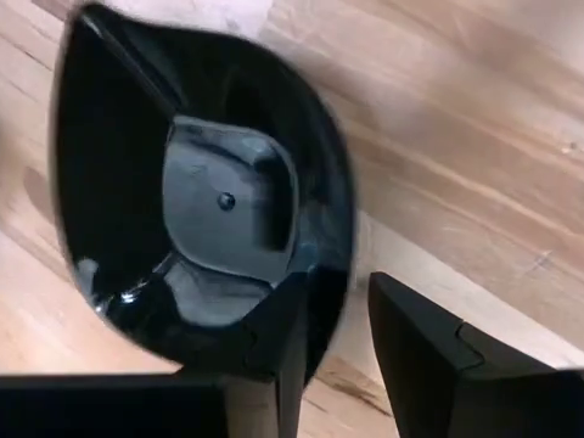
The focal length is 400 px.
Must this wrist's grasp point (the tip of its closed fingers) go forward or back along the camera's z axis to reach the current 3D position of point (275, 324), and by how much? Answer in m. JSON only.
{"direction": "back", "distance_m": 0.035}

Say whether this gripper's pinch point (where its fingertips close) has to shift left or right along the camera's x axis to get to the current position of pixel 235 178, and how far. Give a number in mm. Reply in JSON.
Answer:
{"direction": "left", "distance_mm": 31}

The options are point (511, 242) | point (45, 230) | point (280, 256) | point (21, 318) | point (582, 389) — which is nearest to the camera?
point (582, 389)

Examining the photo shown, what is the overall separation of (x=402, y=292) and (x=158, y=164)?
8.1 cm

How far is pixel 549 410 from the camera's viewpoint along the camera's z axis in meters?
0.038

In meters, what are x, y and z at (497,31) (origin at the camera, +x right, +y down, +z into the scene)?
(0.046, -0.042, 0.087)

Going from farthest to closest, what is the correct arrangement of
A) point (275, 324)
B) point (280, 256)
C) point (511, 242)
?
point (280, 256) > point (511, 242) > point (275, 324)

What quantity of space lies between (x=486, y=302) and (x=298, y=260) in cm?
5.2

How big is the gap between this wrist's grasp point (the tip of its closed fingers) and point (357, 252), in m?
0.011

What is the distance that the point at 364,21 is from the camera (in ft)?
0.319

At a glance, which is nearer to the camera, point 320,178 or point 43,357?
point 320,178

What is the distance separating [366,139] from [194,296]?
73mm

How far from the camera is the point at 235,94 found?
10.6cm

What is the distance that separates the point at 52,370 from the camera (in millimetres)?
188

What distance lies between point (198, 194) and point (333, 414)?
84mm

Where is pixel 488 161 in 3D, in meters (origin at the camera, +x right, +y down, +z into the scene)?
(0.048, -0.014, 0.094)

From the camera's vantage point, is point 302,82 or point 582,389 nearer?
point 582,389

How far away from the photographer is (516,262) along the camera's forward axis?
9.6 centimetres

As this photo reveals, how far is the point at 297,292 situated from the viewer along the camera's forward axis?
0.090 m

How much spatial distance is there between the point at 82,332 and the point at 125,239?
78 mm

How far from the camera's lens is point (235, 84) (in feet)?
0.341

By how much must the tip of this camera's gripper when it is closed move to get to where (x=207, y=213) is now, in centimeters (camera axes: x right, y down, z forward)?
(-4.1, -2.0, 1.5)

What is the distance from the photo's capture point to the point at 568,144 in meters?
0.086

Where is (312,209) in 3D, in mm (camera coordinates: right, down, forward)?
(6, -3, 110)

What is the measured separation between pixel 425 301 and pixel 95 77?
3.92 inches

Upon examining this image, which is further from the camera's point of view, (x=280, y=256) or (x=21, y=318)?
(x=21, y=318)

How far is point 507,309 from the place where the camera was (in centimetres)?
10.0
